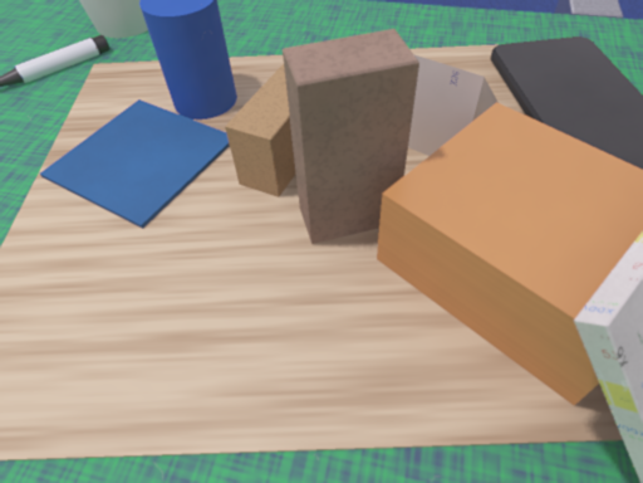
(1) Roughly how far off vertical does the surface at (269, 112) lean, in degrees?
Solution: 90
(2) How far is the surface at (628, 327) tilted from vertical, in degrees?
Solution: 40
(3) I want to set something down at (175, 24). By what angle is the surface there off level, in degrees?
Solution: 90
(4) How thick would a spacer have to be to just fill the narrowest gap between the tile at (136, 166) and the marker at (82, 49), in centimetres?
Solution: 7.7
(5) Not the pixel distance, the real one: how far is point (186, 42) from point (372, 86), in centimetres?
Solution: 13.9
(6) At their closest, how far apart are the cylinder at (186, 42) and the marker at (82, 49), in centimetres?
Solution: 8.5
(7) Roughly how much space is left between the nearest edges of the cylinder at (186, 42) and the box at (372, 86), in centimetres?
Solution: 9.9
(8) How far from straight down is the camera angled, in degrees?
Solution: 38
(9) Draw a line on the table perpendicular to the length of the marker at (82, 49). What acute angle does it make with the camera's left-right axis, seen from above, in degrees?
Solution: 54
